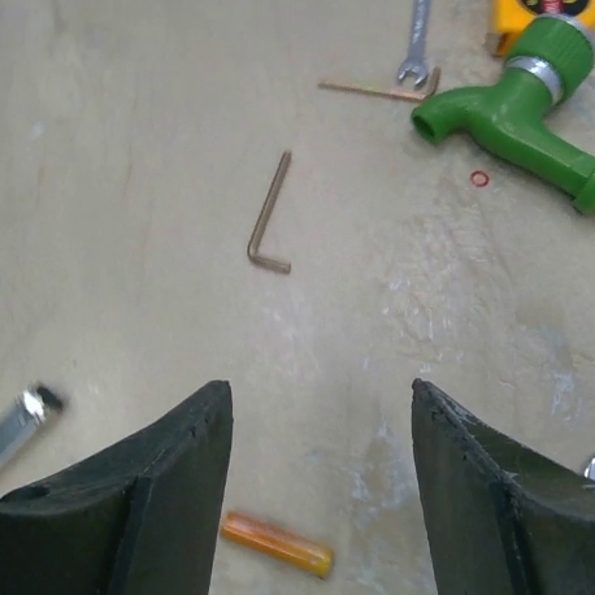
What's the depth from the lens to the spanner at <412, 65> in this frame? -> about 29.7 centimetres
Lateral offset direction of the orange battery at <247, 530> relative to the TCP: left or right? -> left
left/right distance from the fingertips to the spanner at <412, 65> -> right 4.7 centimetres
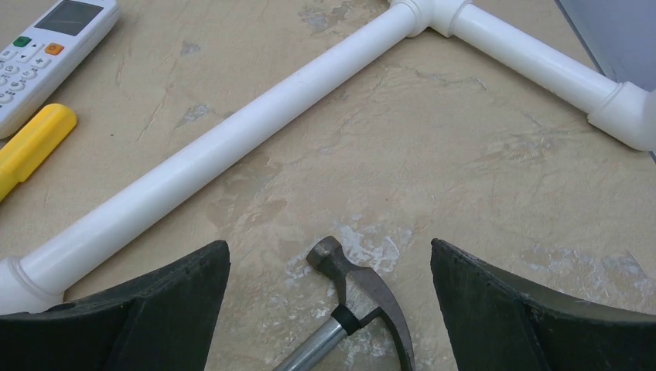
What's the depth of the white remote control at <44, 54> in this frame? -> about 23.4 centimetres
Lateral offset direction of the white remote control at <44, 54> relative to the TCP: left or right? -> left
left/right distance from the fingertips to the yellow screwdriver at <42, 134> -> left 18.4 centimetres
